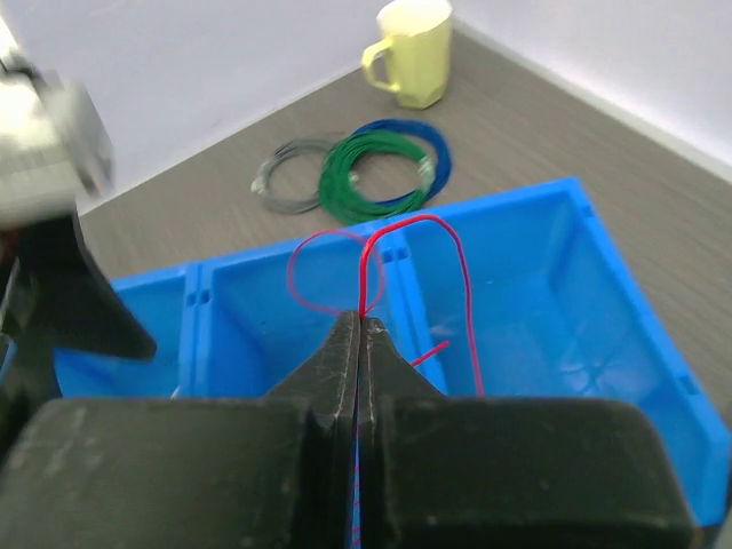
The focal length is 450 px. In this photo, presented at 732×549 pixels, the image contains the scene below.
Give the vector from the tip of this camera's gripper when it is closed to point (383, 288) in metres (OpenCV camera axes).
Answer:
(0.015, -0.007, 0.189)

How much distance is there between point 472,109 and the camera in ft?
1.88

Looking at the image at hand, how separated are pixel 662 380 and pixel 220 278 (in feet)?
1.03

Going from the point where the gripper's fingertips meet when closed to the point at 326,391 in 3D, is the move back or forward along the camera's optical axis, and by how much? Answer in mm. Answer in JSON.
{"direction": "back", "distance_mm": 66}

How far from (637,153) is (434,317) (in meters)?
0.30

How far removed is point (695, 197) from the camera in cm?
44.8

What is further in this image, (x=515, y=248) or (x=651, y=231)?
(x=651, y=231)

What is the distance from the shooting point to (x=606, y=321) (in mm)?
320

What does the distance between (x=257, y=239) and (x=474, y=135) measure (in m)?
0.29

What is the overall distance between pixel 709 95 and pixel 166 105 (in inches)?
25.39

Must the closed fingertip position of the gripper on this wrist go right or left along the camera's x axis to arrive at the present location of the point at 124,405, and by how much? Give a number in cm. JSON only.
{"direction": "left", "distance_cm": 1.6}

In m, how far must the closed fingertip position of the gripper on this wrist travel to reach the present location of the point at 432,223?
0.21

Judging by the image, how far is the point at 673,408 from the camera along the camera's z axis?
261 mm

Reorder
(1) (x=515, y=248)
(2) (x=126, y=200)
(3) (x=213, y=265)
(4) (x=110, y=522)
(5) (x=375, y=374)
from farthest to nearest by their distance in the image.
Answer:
(2) (x=126, y=200) > (1) (x=515, y=248) > (3) (x=213, y=265) > (5) (x=375, y=374) > (4) (x=110, y=522)

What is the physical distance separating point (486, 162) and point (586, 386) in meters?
0.27

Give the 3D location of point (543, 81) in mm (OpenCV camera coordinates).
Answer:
(231, -252, 582)

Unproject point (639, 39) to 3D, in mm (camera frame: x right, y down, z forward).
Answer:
(299, -258, 487)

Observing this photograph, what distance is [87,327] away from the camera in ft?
0.80

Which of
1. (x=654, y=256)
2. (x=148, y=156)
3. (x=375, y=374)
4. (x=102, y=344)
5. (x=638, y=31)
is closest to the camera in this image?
(x=375, y=374)

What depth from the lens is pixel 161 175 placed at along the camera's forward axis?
595 mm

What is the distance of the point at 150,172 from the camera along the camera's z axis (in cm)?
61.1

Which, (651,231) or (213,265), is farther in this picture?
(651,231)

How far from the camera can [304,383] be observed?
87 mm

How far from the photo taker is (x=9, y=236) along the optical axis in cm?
16.9

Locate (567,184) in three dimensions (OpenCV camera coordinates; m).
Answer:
(0.153, -0.068, 0.341)

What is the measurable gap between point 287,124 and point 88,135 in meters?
0.51

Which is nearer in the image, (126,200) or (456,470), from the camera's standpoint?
(456,470)
